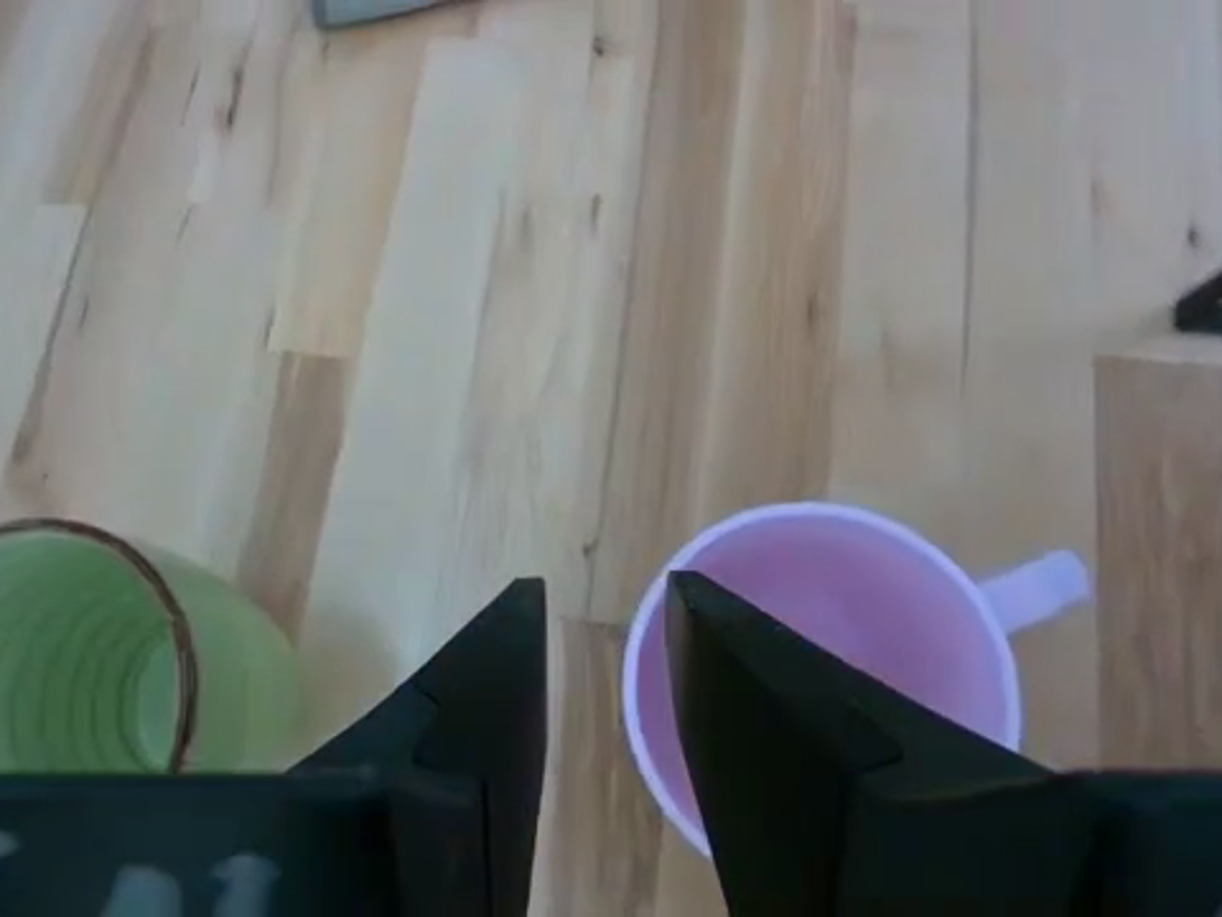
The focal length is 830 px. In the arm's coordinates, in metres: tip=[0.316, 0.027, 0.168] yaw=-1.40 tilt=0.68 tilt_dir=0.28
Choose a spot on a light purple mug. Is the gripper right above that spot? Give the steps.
Light purple mug: at (826, 561)
Spot straight below the gripper: (605, 694)
Gap right in the picture ≈ 0.060 m
Gap up in the picture ≈ 0.029 m
Picture right, in the arm's axes = (cos(yaw), sin(yaw)) = (cos(-1.40), sin(-1.40)) = (0.170, -0.985)
Picture up, in the arm's axes = (-sin(yaw), cos(yaw)) = (0.985, 0.170)
Move = gap right × picture right + gap up × picture up = 0.060 × (0.170, -0.985) + 0.029 × (0.985, 0.170) = (0.039, -0.054) m
Goal = tip + move = (0.316, 0.027) + (0.039, -0.054) = (0.355, -0.027) m
Distance to move = √(0.039² + (-0.054)²) = 0.067 m
Lined up (within 0.02 m)? 0.067 ≥ 0.02, so no
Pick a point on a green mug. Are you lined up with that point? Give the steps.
Green mug: at (67, 658)
Spot straight below the gripper: (605, 694)
Gap right in the picture ≈ -0.157 m
Gap up in the picture ≈ 0.007 m
Picture right, in the arm's axes = (cos(yaw), sin(yaw)) = (cos(-1.40), sin(-1.40)) = (0.170, -0.985)
Picture up, in the arm's axes = (-sin(yaw), cos(yaw)) = (0.985, 0.170)
Move = gap right × picture right + gap up × picture up = -0.157 × (0.170, -0.985) + 0.007 × (0.985, 0.170) = (-0.020, 0.156) m
Goal = tip + move = (0.316, 0.027) + (-0.020, 0.156) = (0.296, 0.183) m
Distance to move = √((-0.020)² + 0.156²) = 0.157 m
Lined up (within 0.02 m)? 0.157 ≥ 0.02, so no
